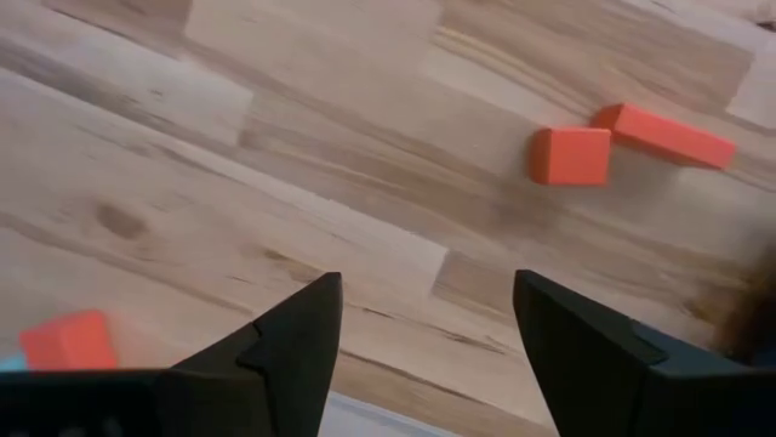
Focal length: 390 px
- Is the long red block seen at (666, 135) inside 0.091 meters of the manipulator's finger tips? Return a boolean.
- False
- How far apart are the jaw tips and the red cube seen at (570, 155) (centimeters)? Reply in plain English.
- Straight-line range from the fingertips to the red cube seen at (570, 155): 13.2 centimeters.
